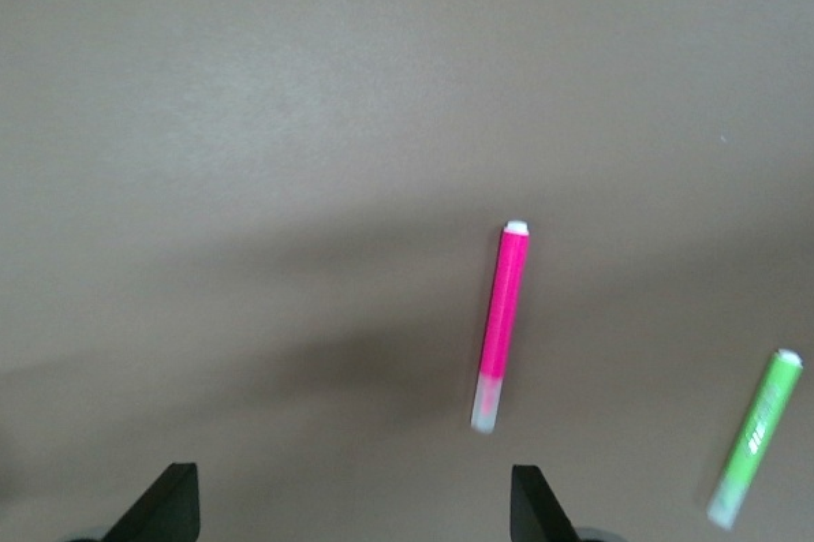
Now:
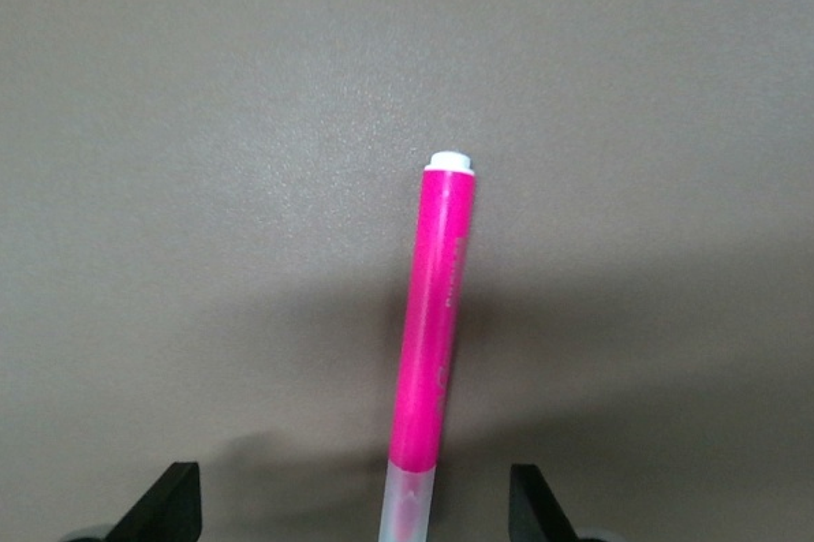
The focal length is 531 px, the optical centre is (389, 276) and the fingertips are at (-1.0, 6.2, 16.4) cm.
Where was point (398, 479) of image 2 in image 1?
[486, 381]
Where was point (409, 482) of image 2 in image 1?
[492, 383]
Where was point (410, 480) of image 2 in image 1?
[492, 382]
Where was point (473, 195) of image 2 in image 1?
[528, 247]
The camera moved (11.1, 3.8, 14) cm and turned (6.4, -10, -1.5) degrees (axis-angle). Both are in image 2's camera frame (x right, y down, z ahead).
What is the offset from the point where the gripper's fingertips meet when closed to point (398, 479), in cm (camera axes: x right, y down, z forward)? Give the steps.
Same point in image 1: (486, 381)
Lens distortion: small
Corrected for the turn = (486, 381) rotated by (-6.4, 10, 1.5) degrees = (587, 455)
Disparity in x = 587 − 398 = 189 px
Pixels from centre = 587 − 389 = 198 px
Depth = (focal length × move right − pixels from centre × move ahead) ÷ disparity = (531 × 11.1 − 198 × 14) ÷ 189 = (5894.1 − 2772) ÷ 189 = 3122.1 ÷ 189 = 16.5 cm
Right of the camera = (x − centre x) × depth ÷ focal length = (398 − 389) × 16.5 ÷ 531 = 0.3 cm
Down from the camera = (y − centre y) × depth ÷ focal length = (479 − 276) × 16.5 ÷ 531 = 6.3 cm
From the fingertips = (right, down, depth) − fingertips = (0.3, 6.3, 16.5) − (-1.0, 6.2, 16.4) = (1.3, 0.1, 0.1) cm
Between the fingers? yes
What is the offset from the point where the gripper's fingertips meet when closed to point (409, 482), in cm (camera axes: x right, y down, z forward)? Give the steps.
Same point in image 1: (492, 383)
Lens distortion: small
Corrected for the turn = (492, 383) rotated by (-6.4, 10, 1.5) degrees = (594, 458)
Disparity in x = 594 − 409 = 185 px
Pixels from centre = 594 − 389 = 205 px
Depth = (focal length × move right − pixels from centre × move ahead) ÷ disparity = (531 × 11.1 − 205 × 14) ÷ 185 = (5894.1 − 2870) ÷ 185 = 3024.1 ÷ 185 = 16.3 cm
Right of the camera = (x − centre x) × depth ÷ focal length = (409 − 389) × 16.3 ÷ 531 = 0.6 cm
Down from the camera = (y − centre y) × depth ÷ focal length = (482 − 276) × 16.3 ÷ 531 = 6.3 cm
From the fingertips = (right, down, depth) − fingertips = (0.6, 6.3, 16.3) − (-1.0, 6.2, 16.4) = (1.6, 0.1, -0.1) cm
Between the fingers? yes
